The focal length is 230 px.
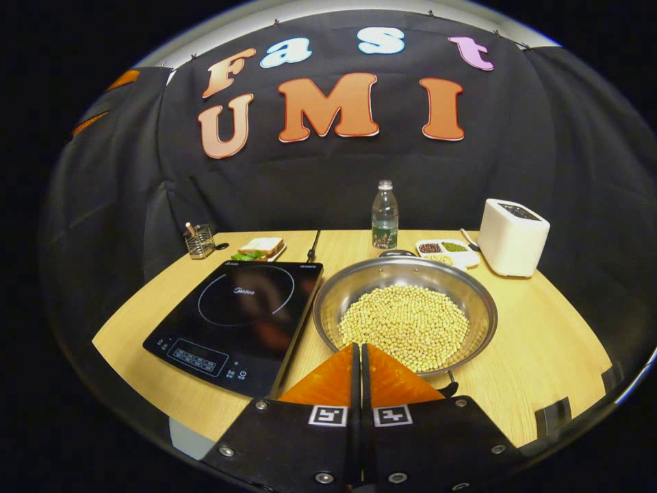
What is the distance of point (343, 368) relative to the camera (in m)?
0.108

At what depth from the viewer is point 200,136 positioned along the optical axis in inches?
25.86

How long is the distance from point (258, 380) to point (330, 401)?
0.523 feet

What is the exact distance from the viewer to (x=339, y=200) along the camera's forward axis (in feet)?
2.495

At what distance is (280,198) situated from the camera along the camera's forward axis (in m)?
0.784

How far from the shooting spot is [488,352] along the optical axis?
0.714 ft

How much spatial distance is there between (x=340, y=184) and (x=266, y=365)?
2.189ft

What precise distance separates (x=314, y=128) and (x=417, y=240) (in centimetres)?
54.6

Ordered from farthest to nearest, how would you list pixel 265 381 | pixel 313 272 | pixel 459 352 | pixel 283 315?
pixel 313 272 → pixel 283 315 → pixel 459 352 → pixel 265 381

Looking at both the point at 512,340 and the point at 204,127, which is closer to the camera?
the point at 512,340

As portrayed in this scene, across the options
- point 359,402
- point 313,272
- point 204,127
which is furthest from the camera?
point 204,127

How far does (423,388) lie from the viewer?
0.077 meters

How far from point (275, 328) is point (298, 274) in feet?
0.471

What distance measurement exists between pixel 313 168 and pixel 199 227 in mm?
442

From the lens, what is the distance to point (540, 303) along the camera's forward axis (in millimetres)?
267

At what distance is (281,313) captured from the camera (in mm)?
297

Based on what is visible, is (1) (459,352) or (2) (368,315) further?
(2) (368,315)

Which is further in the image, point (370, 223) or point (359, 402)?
point (370, 223)

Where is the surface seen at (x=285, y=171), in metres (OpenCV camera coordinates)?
(-0.159, -0.302, 0.735)

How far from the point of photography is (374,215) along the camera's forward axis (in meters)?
0.449

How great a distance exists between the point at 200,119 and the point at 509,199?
1.274m

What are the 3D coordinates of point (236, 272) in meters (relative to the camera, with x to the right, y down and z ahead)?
(-0.186, 0.058, 0.410)

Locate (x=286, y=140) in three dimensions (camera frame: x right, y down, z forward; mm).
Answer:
(-159, -418, 679)
